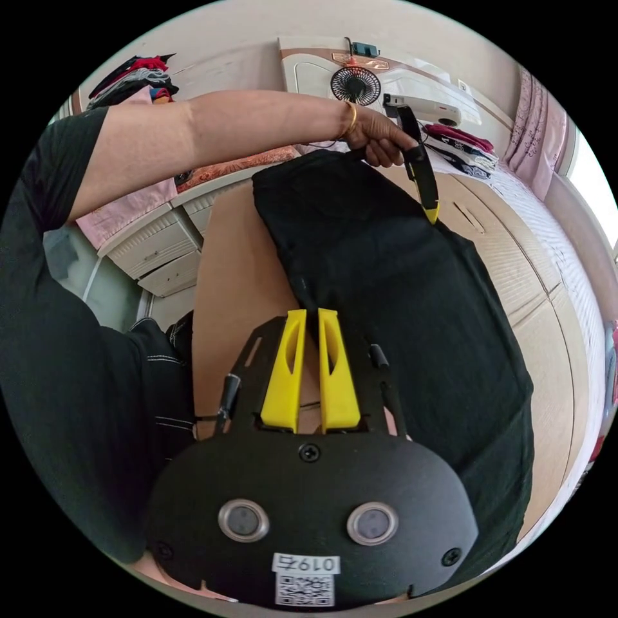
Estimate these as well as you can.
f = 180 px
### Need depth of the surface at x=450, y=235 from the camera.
Relative to the camera, the surface at x=450, y=235 sits at a depth of 28.5 cm.

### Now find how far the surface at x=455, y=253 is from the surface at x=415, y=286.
As the crow flies, the surface at x=415, y=286 to the surface at x=455, y=253 is 14.1 cm.

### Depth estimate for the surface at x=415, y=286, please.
Seen from the camera, the surface at x=415, y=286 lies at a depth of 24.5 cm.

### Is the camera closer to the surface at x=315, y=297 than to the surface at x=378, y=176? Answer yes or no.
Yes.

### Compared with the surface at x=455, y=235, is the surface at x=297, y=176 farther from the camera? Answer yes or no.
Yes.

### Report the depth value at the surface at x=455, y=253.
Along the camera's viewing axis, the surface at x=455, y=253 is 27.0 cm out.

